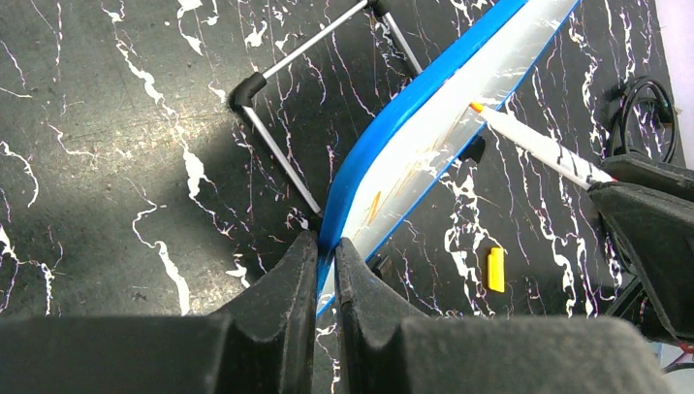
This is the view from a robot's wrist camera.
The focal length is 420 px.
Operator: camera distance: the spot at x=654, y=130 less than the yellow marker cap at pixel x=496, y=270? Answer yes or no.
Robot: no
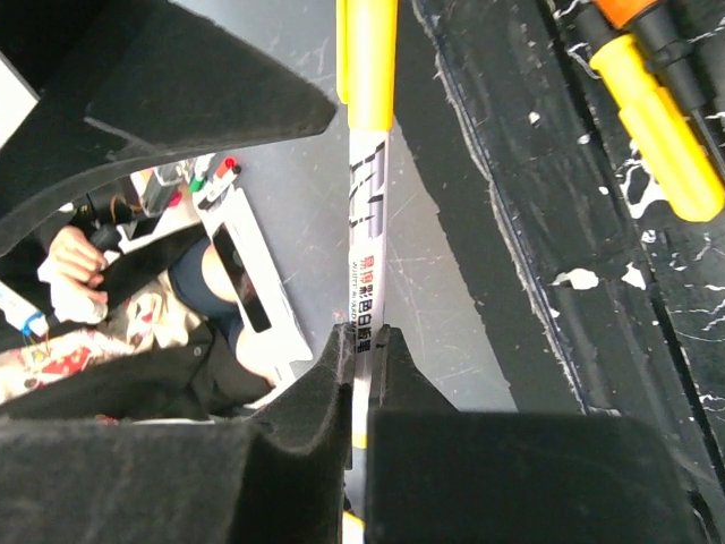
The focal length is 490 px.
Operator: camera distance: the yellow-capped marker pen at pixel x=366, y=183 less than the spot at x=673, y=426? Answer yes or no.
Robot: yes
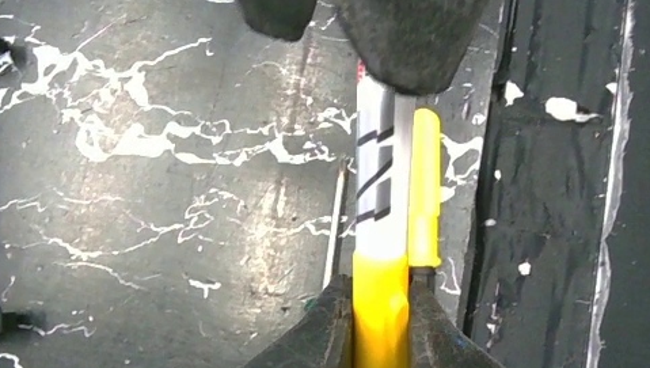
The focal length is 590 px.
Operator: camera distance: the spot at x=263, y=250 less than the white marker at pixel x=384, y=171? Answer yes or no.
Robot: no
